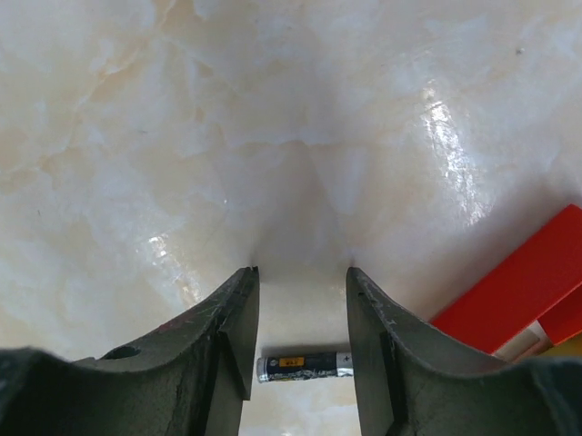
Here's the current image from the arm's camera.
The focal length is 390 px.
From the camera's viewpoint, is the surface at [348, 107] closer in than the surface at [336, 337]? Yes.
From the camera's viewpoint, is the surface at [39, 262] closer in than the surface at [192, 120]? No.
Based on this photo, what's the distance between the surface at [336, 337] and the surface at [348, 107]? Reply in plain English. They're about 9.1 cm apart.
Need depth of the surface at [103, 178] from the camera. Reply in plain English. 14.9 cm from the camera.
